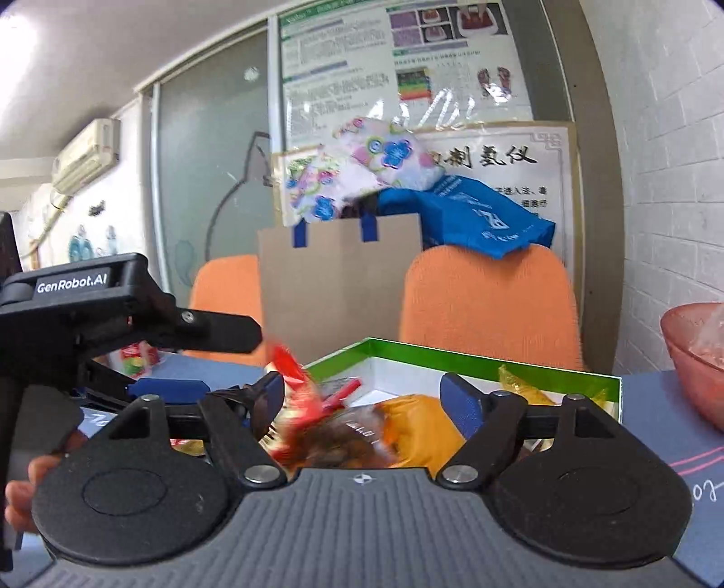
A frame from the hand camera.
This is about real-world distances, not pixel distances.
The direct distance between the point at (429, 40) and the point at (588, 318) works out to 96cm.
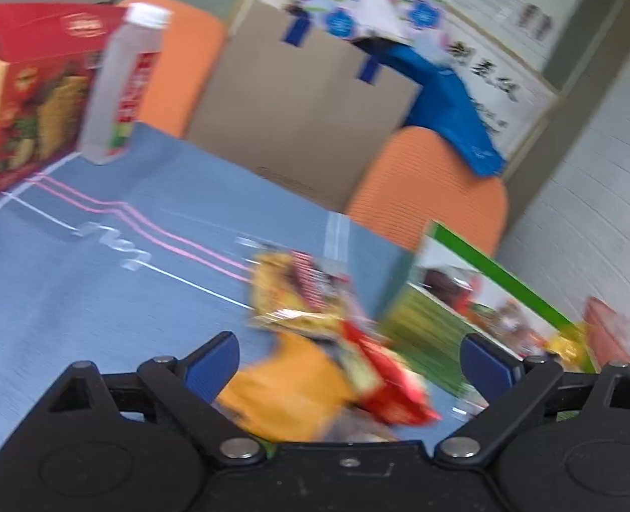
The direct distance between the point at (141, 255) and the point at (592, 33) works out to 127cm.
